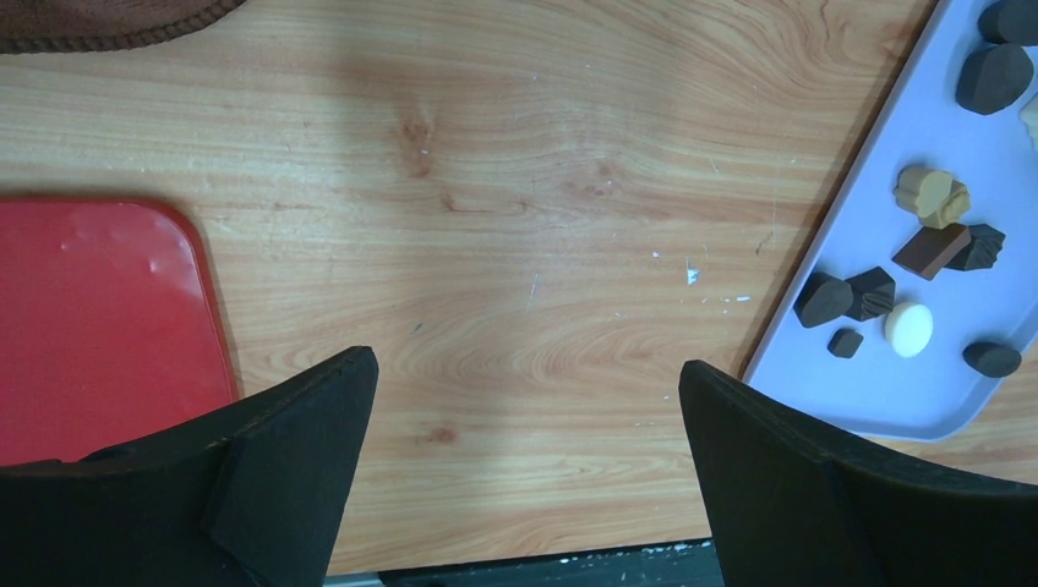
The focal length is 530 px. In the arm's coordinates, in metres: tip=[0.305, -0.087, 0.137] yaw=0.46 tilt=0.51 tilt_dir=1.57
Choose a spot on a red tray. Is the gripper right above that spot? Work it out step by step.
Red tray: at (113, 347)
Where the gripper would land: (467, 234)
Gap right in the picture ~ -0.169 m
Gap up in the picture ~ -0.046 m
Picture right, in the arm's axes = (cos(yaw), sin(yaw)) = (cos(0.46), sin(0.46)) = (0.896, 0.444)
Picture up, in the arm's axes = (-sin(yaw), cos(yaw)) = (-0.444, 0.896)
Move = gap right * picture right + gap up * picture up = -0.169 * (0.896, 0.444) + (-0.046) * (-0.444, 0.896) = (-0.131, -0.116) m
Target = tip + move = (0.305, -0.087) + (-0.131, -0.116) = (0.174, -0.203) m
Distance to move = sqrt((-0.131)**2 + (-0.116)**2) = 0.175 m
Lined up (within 0.02 m)? 0.175 >= 0.02, so no
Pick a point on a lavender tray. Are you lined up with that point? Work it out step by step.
Lavender tray: at (880, 394)
Where the gripper would land: (467, 234)
Gap right in the picture ~ 0.297 m
Gap up in the picture ~ -0.138 m
Picture right, in the arm's axes = (cos(yaw), sin(yaw)) = (cos(0.46), sin(0.46)) = (0.896, 0.444)
Picture up, in the arm's axes = (-sin(yaw), cos(yaw)) = (-0.444, 0.896)
Move = gap right * picture right + gap up * picture up = 0.297 * (0.896, 0.444) + (-0.138) * (-0.444, 0.896) = (0.327, 0.008) m
Target = tip + move = (0.305, -0.087) + (0.327, 0.008) = (0.632, -0.079) m
Distance to move = sqrt(0.327**2 + 0.008**2) = 0.327 m
Lined up (within 0.02 m)? 0.327 >= 0.02, so no
